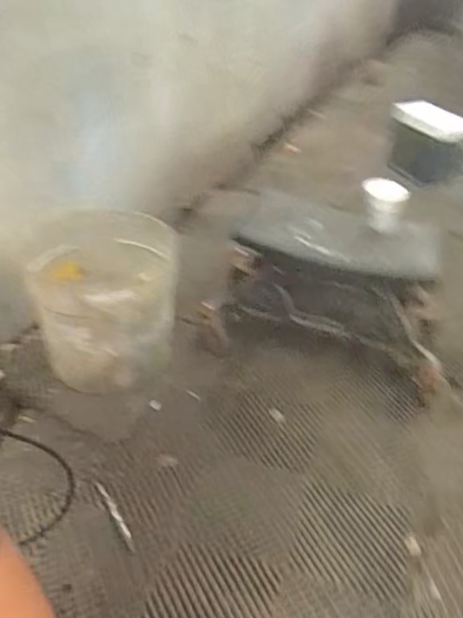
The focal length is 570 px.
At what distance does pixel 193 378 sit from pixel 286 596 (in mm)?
529

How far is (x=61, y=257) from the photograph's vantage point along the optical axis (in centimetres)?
124.0

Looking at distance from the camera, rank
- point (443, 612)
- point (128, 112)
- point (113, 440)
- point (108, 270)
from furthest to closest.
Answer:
point (128, 112), point (108, 270), point (113, 440), point (443, 612)

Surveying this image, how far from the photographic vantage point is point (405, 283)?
126.3 centimetres

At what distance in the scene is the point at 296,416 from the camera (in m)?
1.23

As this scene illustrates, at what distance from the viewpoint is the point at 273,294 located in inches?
51.33

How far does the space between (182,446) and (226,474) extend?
118 millimetres

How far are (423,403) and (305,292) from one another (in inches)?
14.14

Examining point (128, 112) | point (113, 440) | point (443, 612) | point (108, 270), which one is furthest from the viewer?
point (128, 112)

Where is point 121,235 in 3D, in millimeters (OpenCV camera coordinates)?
(-244, -162, 1269)

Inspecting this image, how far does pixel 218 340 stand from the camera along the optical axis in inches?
53.47

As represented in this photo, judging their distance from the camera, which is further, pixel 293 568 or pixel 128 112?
pixel 128 112

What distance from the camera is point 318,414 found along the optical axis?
48.07 inches

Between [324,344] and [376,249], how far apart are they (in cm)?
25.7

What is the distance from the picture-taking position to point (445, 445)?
3.916 feet

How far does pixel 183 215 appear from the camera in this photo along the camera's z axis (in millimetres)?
2159

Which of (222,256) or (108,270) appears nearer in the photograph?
(108,270)

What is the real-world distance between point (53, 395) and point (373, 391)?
68.6cm

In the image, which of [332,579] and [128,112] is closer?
[332,579]

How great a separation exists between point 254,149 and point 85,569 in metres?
1.78

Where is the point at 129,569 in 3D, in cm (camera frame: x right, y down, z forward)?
(-16.8, 42.9, 92.8)

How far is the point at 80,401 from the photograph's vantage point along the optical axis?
1191 mm

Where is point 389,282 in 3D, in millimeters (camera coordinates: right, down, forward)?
(343, -57, 1224)
